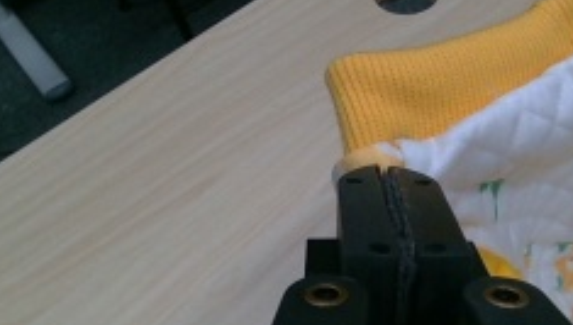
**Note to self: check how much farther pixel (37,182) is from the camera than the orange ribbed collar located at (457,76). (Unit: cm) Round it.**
24

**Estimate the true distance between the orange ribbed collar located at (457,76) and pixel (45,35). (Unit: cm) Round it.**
153

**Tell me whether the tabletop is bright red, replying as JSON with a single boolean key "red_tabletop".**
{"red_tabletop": false}

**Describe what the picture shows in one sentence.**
Seen from a wrist-mounted camera, a black two-jawed gripper is closed at the edge of a white quilted cloth with a yellow ribbed band, lying on a pale wood-grain table above a dark floor.

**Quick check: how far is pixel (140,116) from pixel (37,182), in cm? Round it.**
8

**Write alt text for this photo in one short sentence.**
A black gripper holds the edge of a white quilted garment with yellow ribbed trim on a wooden table.

